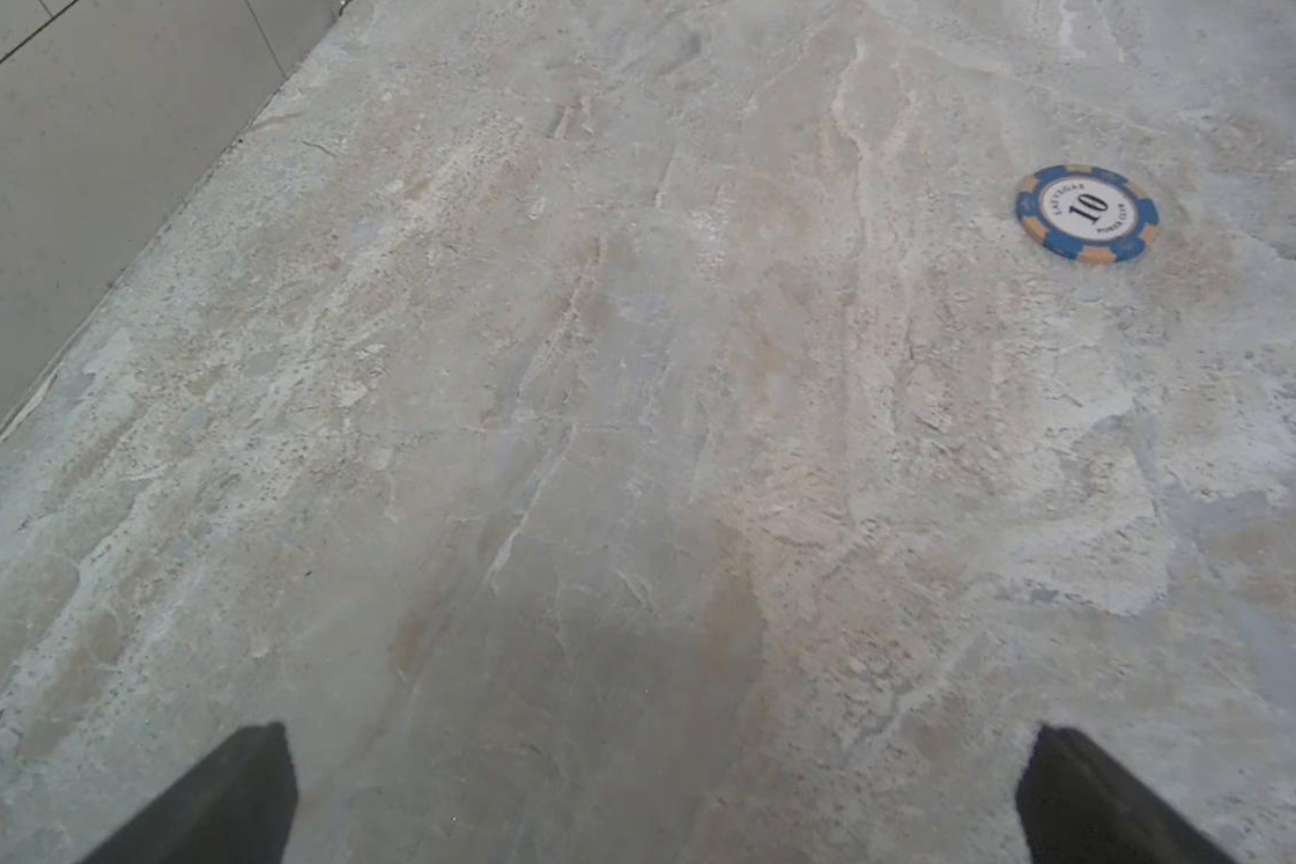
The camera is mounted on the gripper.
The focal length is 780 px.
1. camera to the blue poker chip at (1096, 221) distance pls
24.2 centimetres
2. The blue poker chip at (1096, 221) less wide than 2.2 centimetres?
no
